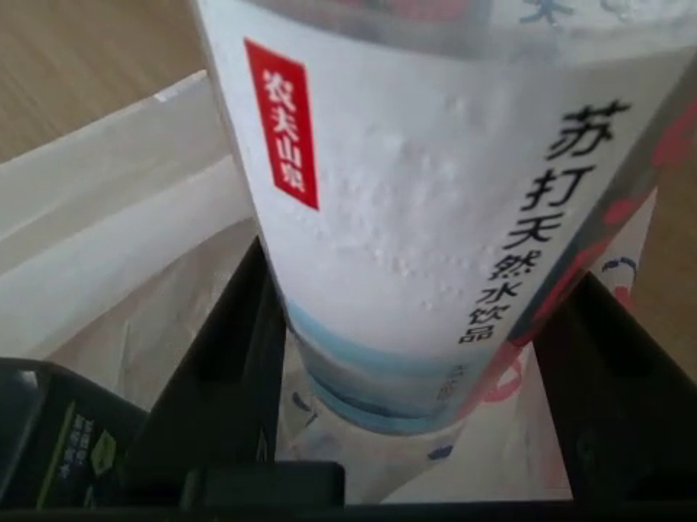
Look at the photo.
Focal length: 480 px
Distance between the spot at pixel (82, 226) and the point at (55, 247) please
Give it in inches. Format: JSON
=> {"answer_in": 0.5}
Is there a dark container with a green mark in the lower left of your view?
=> Yes, there is.
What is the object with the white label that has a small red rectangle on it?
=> It is a bottle of soda water drink from Nongfu Spring.
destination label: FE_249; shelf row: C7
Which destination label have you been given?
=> The destination label is FE_249.
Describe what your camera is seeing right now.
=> A bottle with a white and blue label and Chinese writing stands between black gripper jaws, with crinkled white plastic and a dark green container on a wood-look surface around it.
